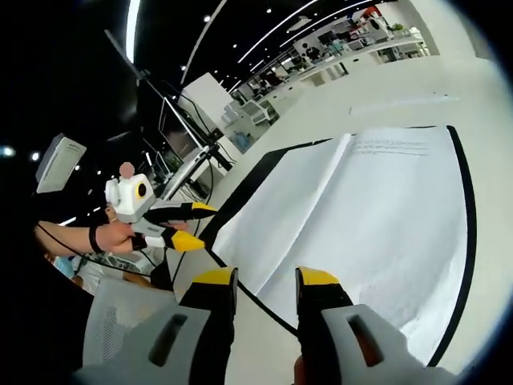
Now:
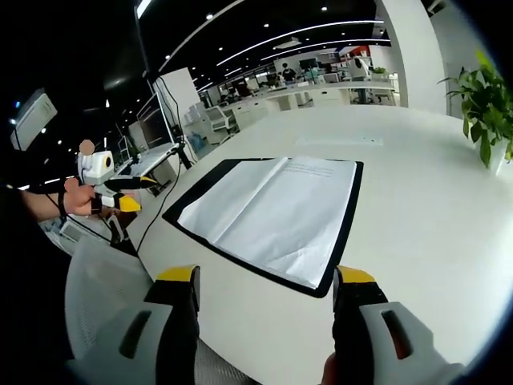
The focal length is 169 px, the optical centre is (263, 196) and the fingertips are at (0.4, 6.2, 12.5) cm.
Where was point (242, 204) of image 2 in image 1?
[302, 215]
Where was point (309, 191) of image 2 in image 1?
[404, 180]
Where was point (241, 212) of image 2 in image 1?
[303, 229]
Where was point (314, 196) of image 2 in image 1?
[414, 187]
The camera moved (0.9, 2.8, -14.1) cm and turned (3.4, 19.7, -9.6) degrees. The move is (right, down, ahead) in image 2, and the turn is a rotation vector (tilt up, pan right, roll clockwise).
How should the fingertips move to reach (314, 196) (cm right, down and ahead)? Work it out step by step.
Match in image 1: (414, 187)
Lens distortion: too large to triangulate
Estimated depth ≈ 30.4 cm
Right of the camera ≈ 9.5 cm
Down from the camera ≈ 0.0 cm
Offset = (right, down, depth) − fingertips = (9.5, 0.0, 30.4) − (0.4, 6.2, 12.5) = (9.1, -6.2, 17.9) cm
Between the fingers? no
